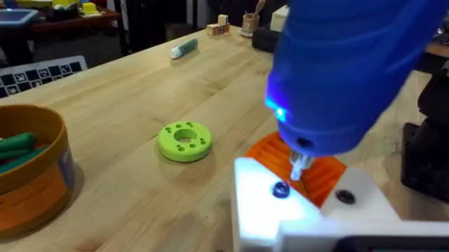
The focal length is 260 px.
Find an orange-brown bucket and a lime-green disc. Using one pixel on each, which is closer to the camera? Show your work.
Orange-brown bucket: at (36, 184), depth ≈ 26.2 cm
Lime-green disc: at (184, 140), depth ≈ 43.6 cm
Comparison: 26.2 < 43.6
Answer: orange-brown bucket
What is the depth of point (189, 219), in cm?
32.1
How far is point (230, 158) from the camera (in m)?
0.41
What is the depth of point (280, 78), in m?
0.11
